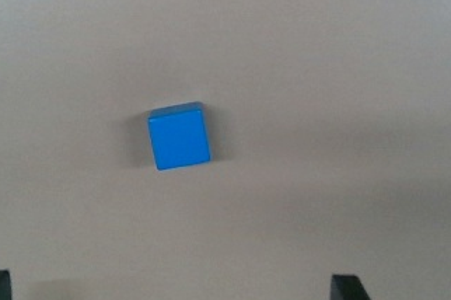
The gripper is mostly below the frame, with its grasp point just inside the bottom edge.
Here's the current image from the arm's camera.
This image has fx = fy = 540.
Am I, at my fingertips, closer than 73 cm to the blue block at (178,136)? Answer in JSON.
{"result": true}

